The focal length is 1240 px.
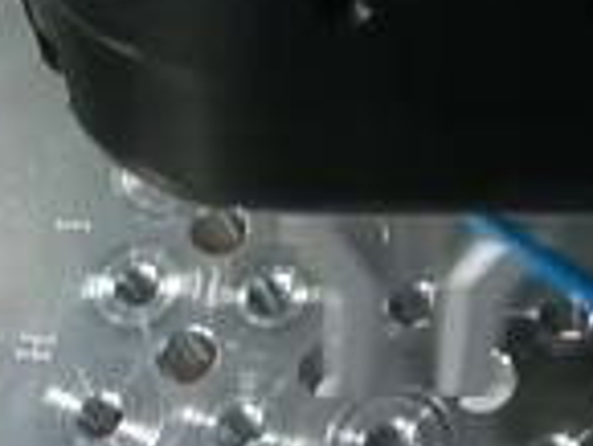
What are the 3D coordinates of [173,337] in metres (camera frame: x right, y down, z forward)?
(-0.017, 0.016, 0.171)

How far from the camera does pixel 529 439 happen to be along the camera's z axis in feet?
0.498

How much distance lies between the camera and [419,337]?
0.533 ft

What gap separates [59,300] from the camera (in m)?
0.178

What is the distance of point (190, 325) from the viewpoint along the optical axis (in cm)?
17.1

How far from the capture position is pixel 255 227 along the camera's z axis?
0.581ft

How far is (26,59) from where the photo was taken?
204 mm

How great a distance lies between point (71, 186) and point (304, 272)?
0.041m

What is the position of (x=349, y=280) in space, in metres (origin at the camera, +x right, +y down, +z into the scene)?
(0.007, 0.008, 0.169)

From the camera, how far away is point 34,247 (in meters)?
0.184

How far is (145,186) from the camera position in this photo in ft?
0.608

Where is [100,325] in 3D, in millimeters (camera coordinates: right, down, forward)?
(-28, 14, 174)

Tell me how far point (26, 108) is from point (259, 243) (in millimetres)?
48

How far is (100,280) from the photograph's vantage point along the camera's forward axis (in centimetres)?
17.8

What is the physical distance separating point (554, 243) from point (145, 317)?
0.187 ft
